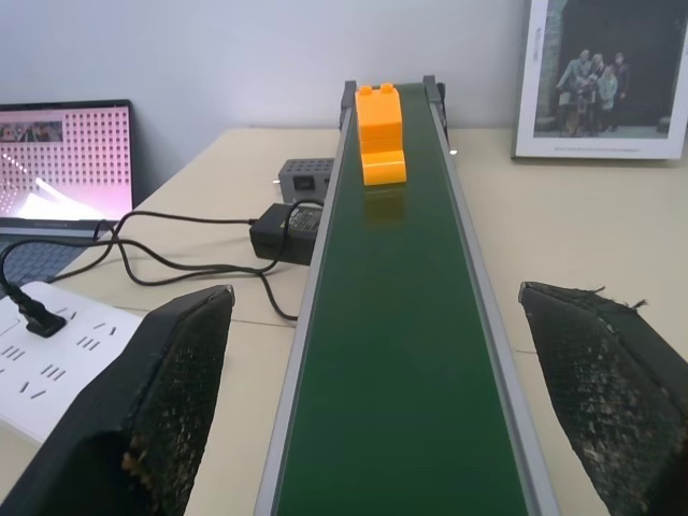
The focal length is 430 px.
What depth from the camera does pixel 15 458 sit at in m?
0.249

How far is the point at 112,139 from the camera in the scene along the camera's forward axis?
82.0 centimetres

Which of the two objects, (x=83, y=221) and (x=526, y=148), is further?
(x=83, y=221)

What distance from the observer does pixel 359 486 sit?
0.147 m

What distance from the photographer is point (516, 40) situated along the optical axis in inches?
21.72

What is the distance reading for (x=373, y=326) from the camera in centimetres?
21.1

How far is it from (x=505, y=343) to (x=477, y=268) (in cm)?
5.8

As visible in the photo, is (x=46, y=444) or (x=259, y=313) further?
(x=259, y=313)

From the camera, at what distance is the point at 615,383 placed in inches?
2.69

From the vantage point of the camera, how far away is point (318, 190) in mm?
475

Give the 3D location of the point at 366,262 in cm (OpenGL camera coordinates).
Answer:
(1.3, -0.2, -25.5)

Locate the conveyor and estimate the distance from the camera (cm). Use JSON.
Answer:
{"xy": [403, 356], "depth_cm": 19.3}

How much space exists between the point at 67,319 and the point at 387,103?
0.298 metres

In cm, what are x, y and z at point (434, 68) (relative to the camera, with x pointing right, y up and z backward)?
(12.7, 26.7, -58.7)

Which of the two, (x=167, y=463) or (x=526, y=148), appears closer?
(x=167, y=463)

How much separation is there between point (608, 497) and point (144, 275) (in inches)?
16.33

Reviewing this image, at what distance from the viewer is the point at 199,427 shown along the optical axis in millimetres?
77

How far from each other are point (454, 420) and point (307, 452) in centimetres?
5.7
